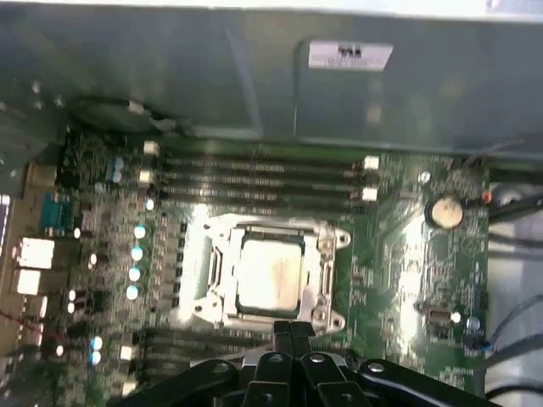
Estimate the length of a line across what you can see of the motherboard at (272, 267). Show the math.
True size ≈ 28.9 cm
Edges: (73, 267), (486, 267)
Size in the image = 486 - 73 = 413 px
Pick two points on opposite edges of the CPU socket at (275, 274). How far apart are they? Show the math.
True size ≈ 8.4 cm
Edges: (209, 270), (333, 278)
Size in the image = √((333 - 209)² + (278 - 270)²) = 124 px
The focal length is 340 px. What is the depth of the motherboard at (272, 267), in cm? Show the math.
Depth = focal length · true size / size in the image = 340 · 28.9 / 413 = 23.8 cm
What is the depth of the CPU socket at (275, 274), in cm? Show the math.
Depth = focal length · true size / size in the image = 340 · 8.4 / 124 = 23.0 cm
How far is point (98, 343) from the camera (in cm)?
22.6
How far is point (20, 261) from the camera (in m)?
0.213
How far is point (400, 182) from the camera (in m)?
0.235
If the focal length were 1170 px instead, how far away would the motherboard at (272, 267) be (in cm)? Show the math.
Depth = focal length · true size / size in the image = 1170 · 28.9 / 413 = 81.9 cm
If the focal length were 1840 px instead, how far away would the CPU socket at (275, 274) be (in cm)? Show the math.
Depth = focal length · true size / size in the image = 1840 · 8.4 / 124 = 124.6 cm
